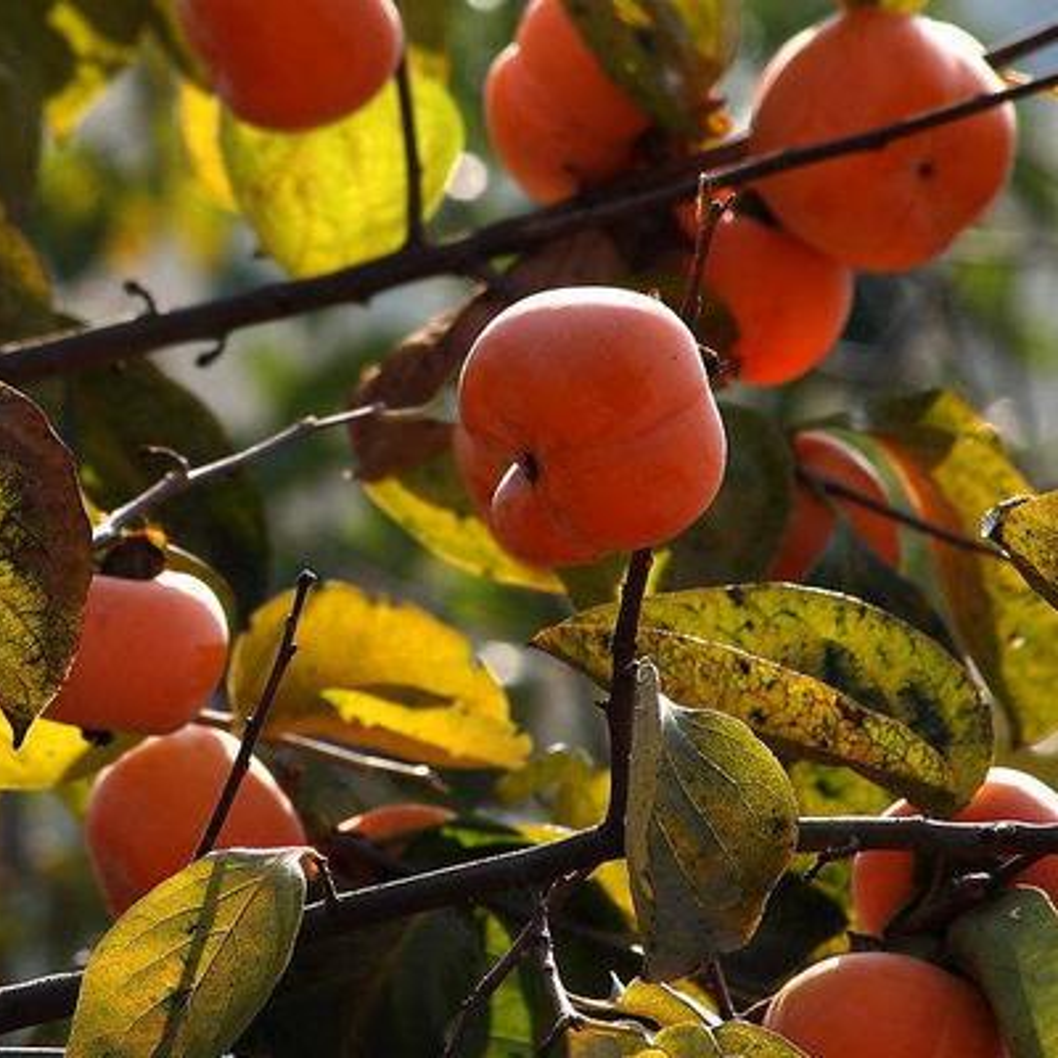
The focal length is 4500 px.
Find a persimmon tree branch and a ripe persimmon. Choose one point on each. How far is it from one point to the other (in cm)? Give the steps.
Persimmon tree branch: at (257, 715), depth ≈ 109.8 cm
Ripe persimmon: at (593, 424), depth ≈ 102.3 cm
Gap across the image ≈ 10.3 cm
Depth gap = 109.8 − 102.3 = 7.5 cm
Distance = √(gap across the image² + depth gap²) = √(10.3² + 7.5²) = 12.7 cm
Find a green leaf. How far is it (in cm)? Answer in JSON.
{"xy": [810, 681], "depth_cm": 109.2}
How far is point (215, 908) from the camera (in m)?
1.030
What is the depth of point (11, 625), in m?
1.078
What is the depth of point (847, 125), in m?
1.353
